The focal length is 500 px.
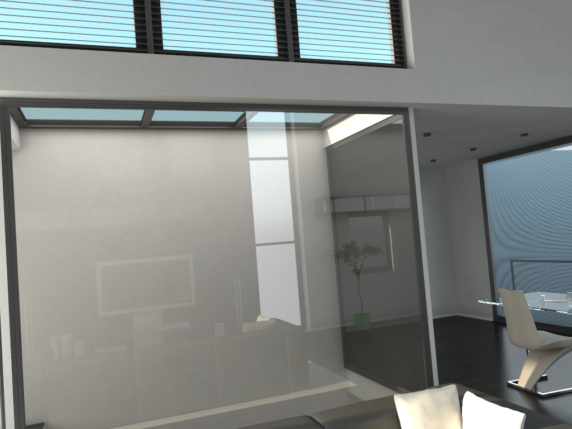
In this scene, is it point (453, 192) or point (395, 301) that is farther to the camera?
point (453, 192)

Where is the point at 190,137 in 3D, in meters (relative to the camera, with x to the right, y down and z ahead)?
(-0.73, -0.58, 3.76)

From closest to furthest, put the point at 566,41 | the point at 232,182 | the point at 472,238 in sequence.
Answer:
the point at 232,182 → the point at 566,41 → the point at 472,238

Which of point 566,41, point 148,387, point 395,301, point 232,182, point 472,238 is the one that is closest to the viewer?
point 148,387

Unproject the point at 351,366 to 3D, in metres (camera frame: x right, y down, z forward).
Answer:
(0.54, 1.26, 4.09)

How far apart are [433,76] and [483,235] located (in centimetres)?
463

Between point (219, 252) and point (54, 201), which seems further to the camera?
point (219, 252)

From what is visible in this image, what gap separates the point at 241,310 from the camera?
3800 mm

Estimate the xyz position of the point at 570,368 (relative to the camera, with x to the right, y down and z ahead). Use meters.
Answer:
(3.02, 1.64, 5.27)

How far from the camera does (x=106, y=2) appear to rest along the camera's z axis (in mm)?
3632

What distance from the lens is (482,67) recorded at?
15.2 feet

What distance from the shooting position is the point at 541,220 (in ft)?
23.6

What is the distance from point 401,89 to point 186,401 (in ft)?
10.1

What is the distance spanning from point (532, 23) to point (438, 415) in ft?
13.4

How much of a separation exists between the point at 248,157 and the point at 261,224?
539 mm

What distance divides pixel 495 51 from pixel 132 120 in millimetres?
3393

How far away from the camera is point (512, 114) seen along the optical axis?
5109mm

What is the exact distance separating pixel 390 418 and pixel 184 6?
3.24 meters

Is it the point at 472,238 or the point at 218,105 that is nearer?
the point at 218,105

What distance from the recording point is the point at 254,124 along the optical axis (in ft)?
13.0

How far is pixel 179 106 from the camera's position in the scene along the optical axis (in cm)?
375

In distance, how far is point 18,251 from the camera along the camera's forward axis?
3.30 meters

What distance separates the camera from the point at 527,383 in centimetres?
467
